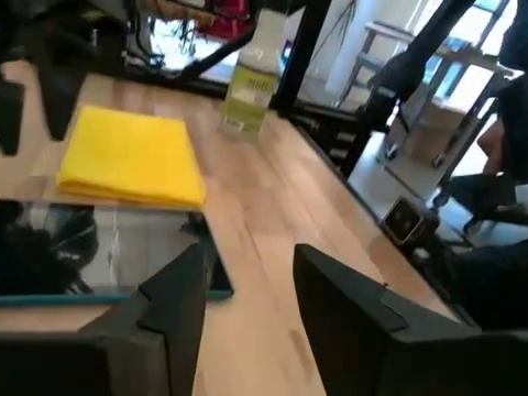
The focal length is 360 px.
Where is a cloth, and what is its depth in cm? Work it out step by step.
Location: (135, 154)
Edges: (67, 148), (198, 165)
Apparent size = √((198 − 67)² + (165 − 148)²) = 132 px
True size ≈ 15.4 cm
Depth = focal length × true size / apparent size = 360 × 15.4 / 132 = 42.0 cm
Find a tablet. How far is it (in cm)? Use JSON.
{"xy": [75, 259], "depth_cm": 27.9}
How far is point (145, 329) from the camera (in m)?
0.06
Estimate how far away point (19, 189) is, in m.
0.34
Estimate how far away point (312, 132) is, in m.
0.79
